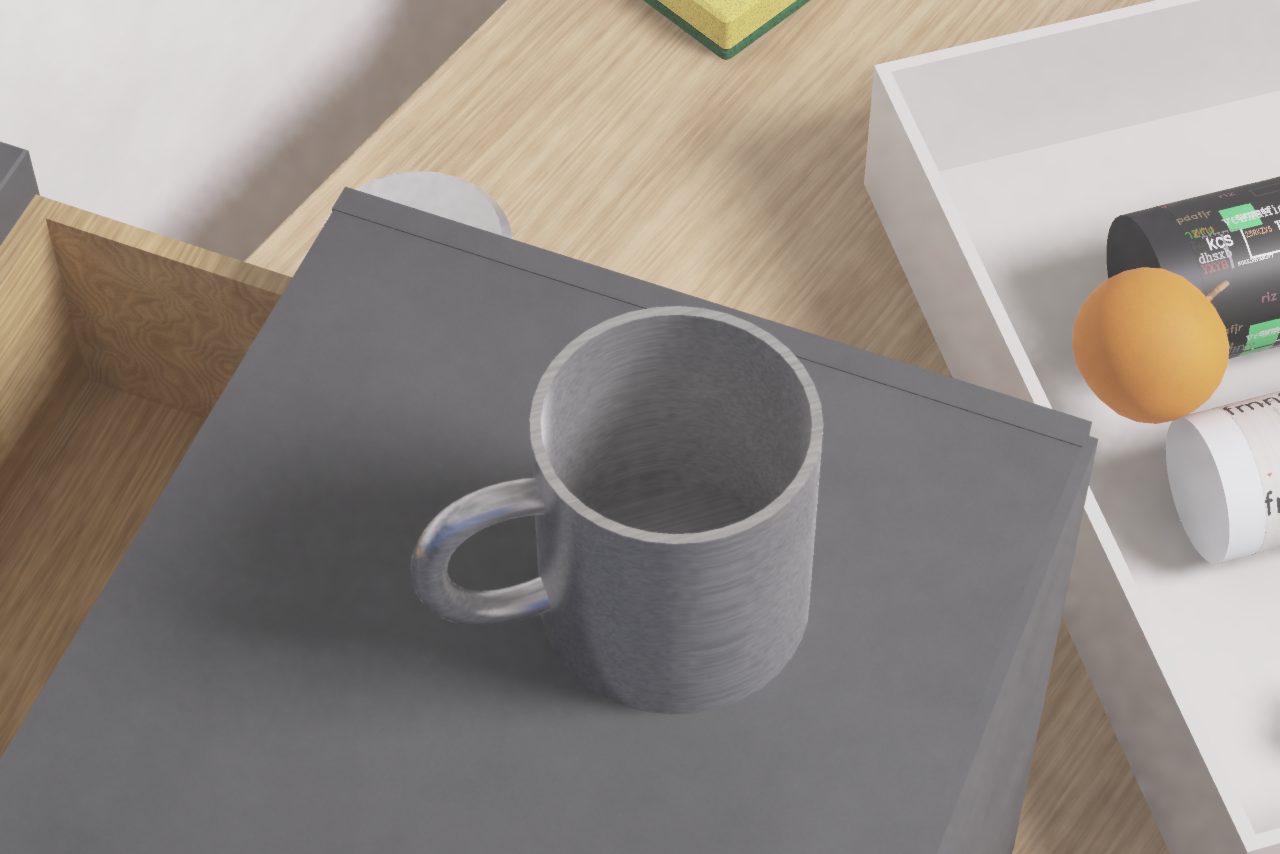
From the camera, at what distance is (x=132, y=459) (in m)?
1.04

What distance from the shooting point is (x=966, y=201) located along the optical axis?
128.7 centimetres

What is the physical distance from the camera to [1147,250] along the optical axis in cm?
119.1

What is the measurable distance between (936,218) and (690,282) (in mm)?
118

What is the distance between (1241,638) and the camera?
3.796 ft

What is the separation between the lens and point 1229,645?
1.16 meters

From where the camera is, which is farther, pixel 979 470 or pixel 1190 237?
pixel 1190 237

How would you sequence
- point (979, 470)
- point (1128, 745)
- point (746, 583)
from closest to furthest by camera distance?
1. point (746, 583)
2. point (979, 470)
3. point (1128, 745)

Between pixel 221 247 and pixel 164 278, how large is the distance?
459mm

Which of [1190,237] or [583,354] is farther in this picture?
[1190,237]

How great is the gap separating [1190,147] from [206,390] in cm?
48.5

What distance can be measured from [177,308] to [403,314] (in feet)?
0.37

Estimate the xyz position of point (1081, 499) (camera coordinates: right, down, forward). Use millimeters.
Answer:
(134, 22, 907)

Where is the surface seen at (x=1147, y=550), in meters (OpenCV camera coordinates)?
(0.200, 0.049, 1.181)

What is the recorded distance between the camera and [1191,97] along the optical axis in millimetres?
1308

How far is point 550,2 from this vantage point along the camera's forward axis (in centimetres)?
136.0

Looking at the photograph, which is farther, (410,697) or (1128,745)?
(1128,745)

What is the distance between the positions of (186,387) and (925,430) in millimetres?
282

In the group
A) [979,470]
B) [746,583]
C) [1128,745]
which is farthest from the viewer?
[1128,745]

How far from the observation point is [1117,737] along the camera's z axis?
113.4cm

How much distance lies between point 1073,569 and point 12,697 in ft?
1.32

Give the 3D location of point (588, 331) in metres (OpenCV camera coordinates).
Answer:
(-0.014, -0.026, 0.813)

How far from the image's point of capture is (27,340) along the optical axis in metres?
1.01
